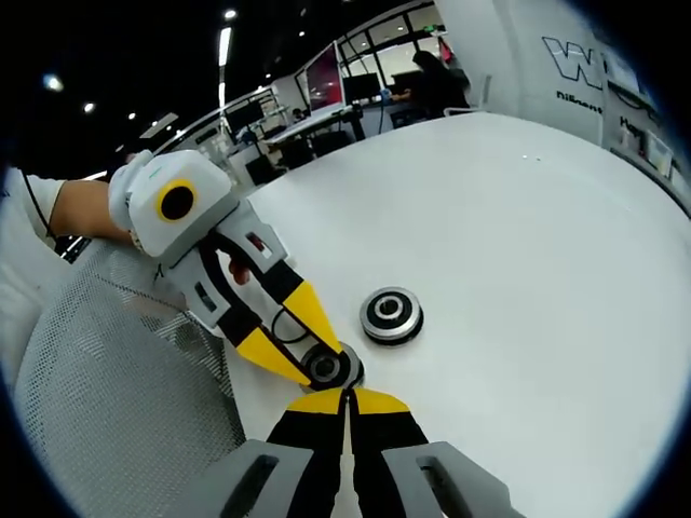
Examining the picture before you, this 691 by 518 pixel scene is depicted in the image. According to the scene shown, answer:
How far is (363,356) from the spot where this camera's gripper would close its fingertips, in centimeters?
3.0

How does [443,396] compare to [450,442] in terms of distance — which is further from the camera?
[443,396]

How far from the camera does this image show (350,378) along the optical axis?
13.0 cm

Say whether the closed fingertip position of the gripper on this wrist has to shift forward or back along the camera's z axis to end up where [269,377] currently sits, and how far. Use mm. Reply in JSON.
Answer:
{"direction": "forward", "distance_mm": 36}

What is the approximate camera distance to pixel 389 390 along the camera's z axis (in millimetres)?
132

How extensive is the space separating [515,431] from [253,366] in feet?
0.66

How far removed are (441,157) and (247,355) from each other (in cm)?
44.9

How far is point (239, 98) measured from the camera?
10.690 feet

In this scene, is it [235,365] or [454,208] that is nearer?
[235,365]

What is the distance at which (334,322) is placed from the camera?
184mm

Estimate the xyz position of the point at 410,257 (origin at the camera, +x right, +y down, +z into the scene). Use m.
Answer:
(0.059, -0.017, 0.210)

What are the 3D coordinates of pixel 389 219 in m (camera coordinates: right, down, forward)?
(0.048, -0.067, 0.264)

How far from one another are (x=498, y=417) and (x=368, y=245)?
0.20m

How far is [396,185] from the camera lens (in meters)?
0.33

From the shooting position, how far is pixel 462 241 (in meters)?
0.20

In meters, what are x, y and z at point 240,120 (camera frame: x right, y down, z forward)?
(-1.491, -2.140, 2.354)

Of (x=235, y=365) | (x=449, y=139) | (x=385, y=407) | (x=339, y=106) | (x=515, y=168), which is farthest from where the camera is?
(x=339, y=106)

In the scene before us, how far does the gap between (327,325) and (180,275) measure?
4.46 inches

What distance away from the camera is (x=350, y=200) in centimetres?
33.0

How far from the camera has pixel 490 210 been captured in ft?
0.74

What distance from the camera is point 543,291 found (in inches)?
5.41

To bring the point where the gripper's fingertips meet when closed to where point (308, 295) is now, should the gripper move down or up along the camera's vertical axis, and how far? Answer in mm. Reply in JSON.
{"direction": "up", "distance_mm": 49}

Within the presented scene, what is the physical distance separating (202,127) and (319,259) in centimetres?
536.9

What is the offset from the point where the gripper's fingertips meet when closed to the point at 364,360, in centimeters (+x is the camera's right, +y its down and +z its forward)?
(0.7, -0.2, 2.6)

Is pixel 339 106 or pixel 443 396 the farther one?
pixel 339 106

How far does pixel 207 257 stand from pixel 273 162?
3.58 m

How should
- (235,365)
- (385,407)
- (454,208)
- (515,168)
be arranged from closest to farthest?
1. (385,407)
2. (235,365)
3. (454,208)
4. (515,168)
